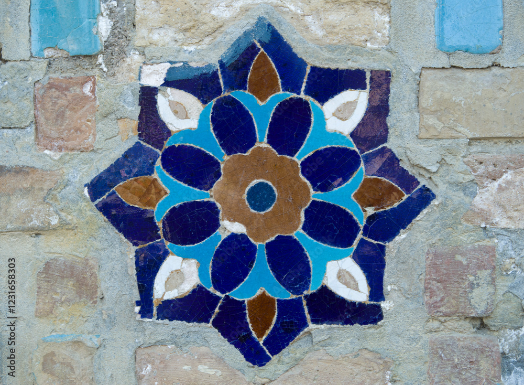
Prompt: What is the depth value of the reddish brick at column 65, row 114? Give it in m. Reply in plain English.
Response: The estimated depth of the reddish brick at column 65, row 114 from the camera is 0.383 m.

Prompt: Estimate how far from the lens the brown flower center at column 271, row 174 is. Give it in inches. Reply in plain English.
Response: Along the camera's viewing axis, the brown flower center at column 271, row 174 is 15.0 in out.

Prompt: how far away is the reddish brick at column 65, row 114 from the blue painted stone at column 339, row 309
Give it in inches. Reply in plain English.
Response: distance from the blue painted stone at column 339, row 309 to the reddish brick at column 65, row 114 is roughly 10.6 in

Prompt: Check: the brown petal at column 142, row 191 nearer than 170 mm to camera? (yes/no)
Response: no

